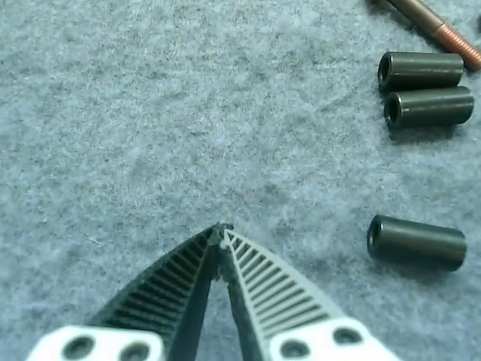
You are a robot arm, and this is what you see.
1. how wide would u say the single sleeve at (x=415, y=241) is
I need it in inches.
Approximately 0.7 inches
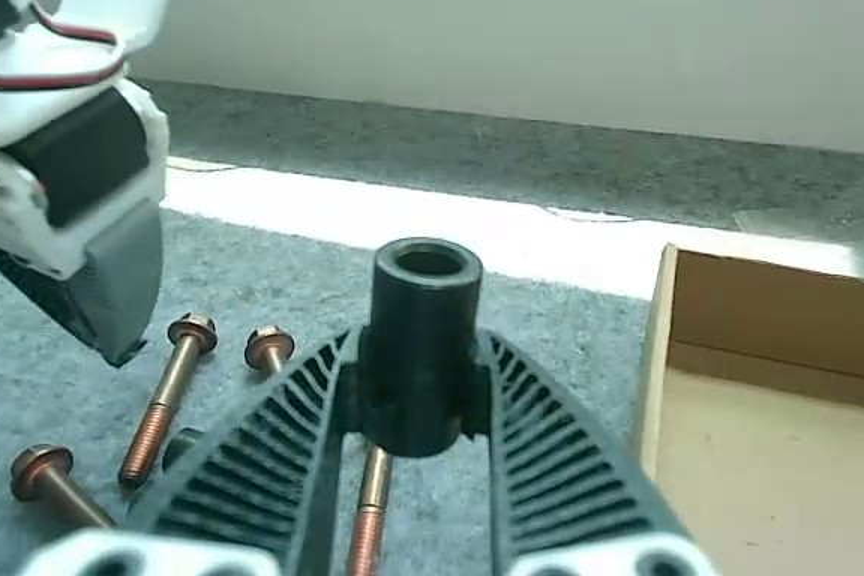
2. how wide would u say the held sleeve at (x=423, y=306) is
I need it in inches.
Approximately 0.7 inches
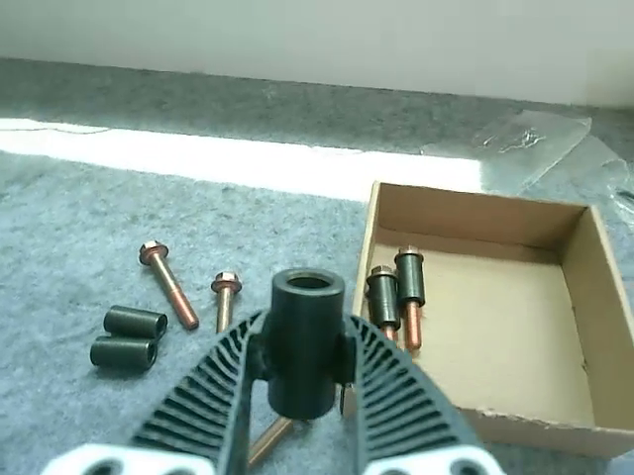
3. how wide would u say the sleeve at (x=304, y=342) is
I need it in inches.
Approximately 0.8 inches
